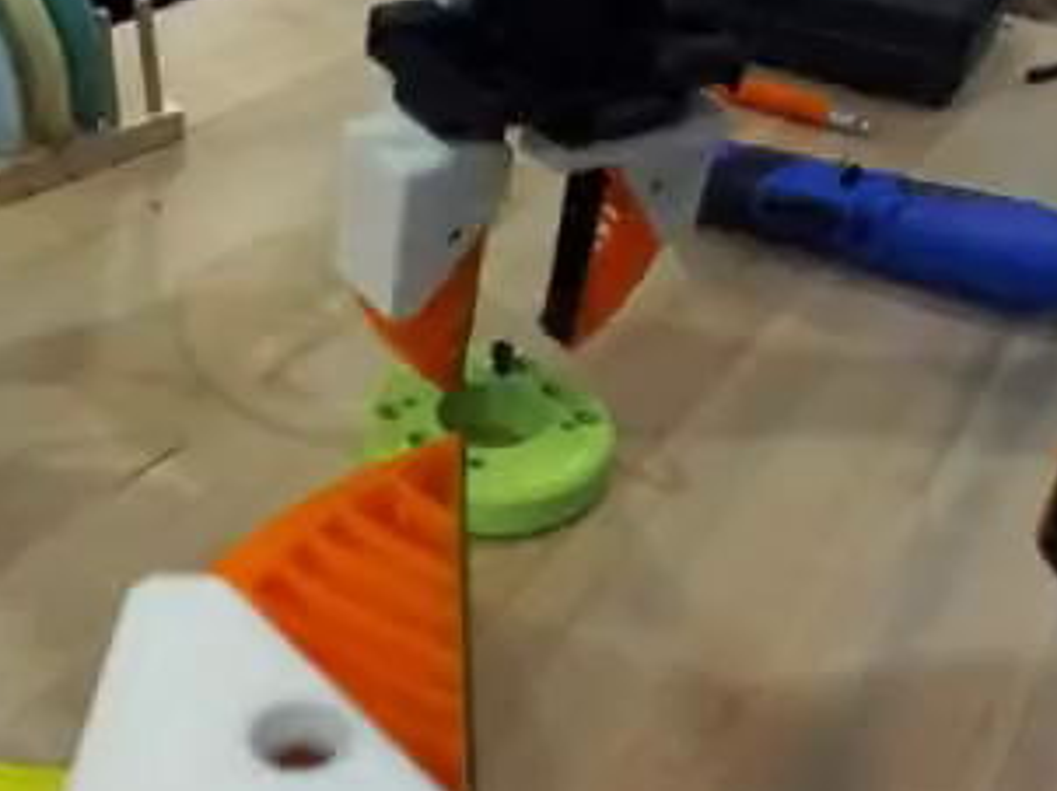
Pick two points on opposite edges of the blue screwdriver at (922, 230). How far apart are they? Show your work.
True span ≈ 4.3 cm
Opposite edges: (910, 280), (934, 185)
Apparent span = √((934 - 910)² + (280 - 185)²) = 98 px
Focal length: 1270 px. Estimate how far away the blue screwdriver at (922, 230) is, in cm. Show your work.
Distance = focal length × true span / apparent span = 1270 × 4.3 / 98 = 55.7 cm
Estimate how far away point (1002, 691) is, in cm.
38.9
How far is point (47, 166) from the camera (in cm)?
60.2
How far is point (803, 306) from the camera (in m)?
0.562
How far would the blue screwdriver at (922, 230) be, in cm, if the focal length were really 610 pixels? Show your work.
Distance = focal length × true span / apparent span = 610 × 4.3 / 98 = 26.8 cm
